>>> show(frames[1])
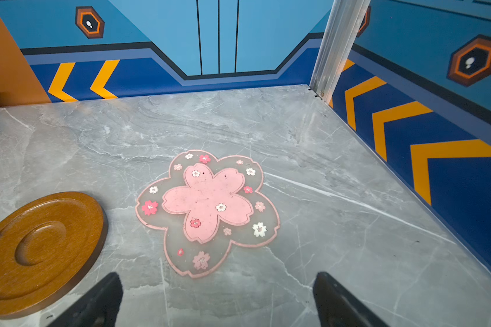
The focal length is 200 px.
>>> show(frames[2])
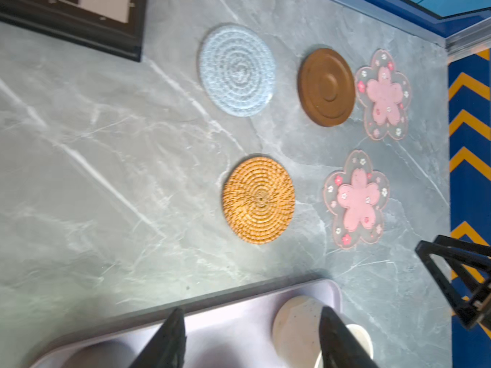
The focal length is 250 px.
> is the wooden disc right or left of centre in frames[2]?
right
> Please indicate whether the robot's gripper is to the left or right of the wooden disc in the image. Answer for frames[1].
right
